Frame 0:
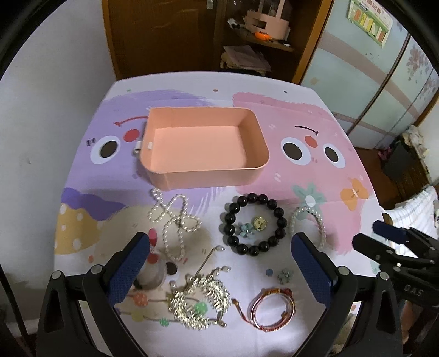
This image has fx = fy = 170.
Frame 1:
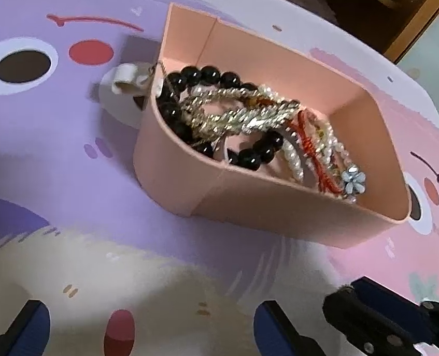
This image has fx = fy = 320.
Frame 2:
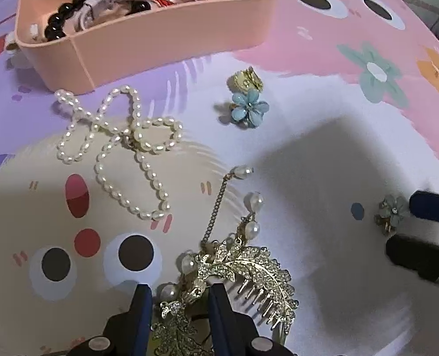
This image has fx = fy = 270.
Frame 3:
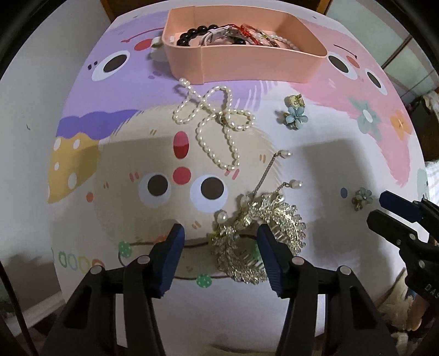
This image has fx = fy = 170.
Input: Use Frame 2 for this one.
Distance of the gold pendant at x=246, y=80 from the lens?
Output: 16.5 centimeters
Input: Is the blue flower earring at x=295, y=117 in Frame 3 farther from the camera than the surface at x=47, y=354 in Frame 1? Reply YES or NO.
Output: YES
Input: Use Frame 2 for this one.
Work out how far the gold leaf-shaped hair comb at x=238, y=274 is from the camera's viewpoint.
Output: 12.9 centimeters
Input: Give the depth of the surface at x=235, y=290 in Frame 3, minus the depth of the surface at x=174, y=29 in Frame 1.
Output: -8.8 centimeters
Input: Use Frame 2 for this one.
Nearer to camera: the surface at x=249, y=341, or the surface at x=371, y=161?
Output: the surface at x=249, y=341
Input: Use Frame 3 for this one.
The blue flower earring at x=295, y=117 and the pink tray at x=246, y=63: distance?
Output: 6.8 centimeters
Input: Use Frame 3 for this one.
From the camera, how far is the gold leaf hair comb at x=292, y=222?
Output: 12.8 centimeters
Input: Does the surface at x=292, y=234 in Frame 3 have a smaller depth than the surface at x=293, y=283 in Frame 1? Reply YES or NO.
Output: YES
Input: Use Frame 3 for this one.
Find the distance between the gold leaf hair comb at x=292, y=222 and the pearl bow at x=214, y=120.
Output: 11.1 centimeters
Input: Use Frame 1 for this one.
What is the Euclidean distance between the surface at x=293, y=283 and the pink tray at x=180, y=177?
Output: 9.1 centimeters
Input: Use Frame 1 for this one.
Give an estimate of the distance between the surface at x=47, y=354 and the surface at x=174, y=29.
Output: 21.2 centimeters
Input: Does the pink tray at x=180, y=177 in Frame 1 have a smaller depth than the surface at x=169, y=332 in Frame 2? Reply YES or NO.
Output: NO
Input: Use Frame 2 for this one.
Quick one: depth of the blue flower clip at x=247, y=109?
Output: 15.0 centimeters
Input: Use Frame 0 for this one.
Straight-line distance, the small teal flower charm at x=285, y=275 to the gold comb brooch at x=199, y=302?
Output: 11.9 centimeters
